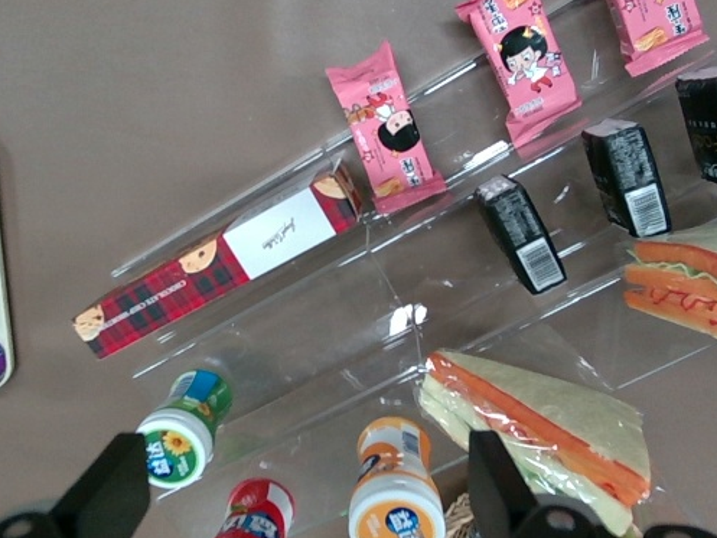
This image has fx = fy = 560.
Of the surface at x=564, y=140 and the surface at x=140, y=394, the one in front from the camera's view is the surface at x=564, y=140.
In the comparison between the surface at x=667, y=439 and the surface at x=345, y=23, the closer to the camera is the surface at x=345, y=23.
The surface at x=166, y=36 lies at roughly 47 cm from the camera.
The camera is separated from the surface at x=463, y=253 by 51 cm.
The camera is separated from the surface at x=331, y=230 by 40 cm.
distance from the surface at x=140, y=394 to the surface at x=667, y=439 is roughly 53 cm
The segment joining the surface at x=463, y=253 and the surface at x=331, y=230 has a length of 16 cm.
